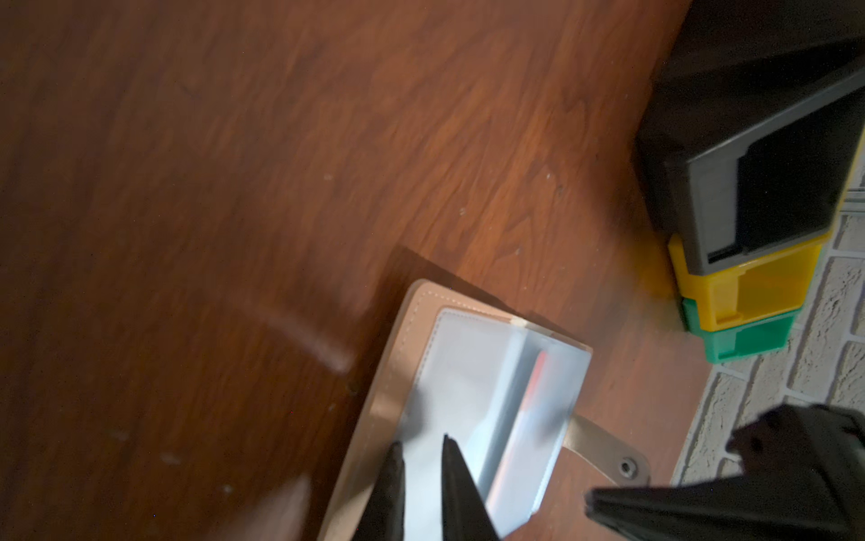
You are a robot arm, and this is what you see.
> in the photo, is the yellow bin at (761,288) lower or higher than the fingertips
Higher
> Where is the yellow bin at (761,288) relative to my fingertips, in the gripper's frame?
Right 30.0 cm / down 4.2 cm / forward 17.4 cm
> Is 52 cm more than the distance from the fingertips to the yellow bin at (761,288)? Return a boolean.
True
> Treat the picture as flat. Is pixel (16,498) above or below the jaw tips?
Below
